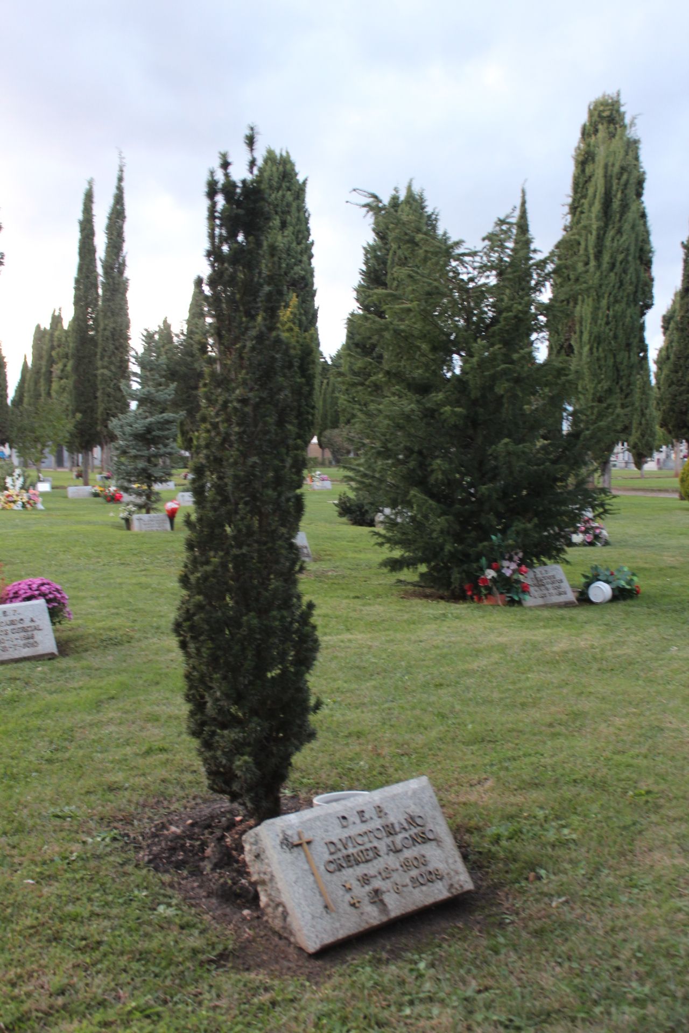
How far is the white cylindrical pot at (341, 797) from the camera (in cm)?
386.1
